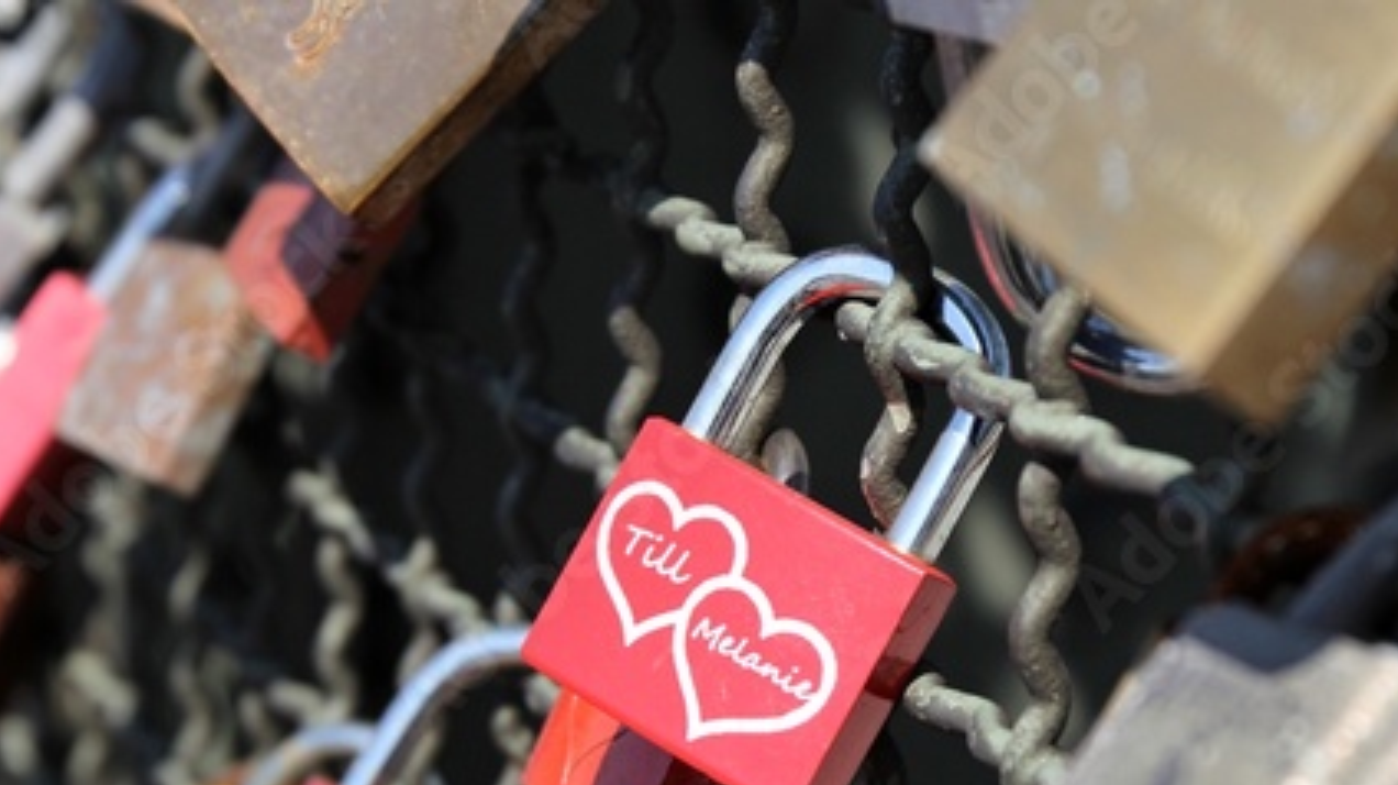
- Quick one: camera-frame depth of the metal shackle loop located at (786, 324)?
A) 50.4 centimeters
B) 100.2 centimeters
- A
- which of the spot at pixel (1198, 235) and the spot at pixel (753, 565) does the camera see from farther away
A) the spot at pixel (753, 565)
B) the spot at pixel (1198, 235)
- A
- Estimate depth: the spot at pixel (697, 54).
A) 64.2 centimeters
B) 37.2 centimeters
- A
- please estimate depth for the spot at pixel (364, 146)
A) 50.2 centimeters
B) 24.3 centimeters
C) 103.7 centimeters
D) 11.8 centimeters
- A
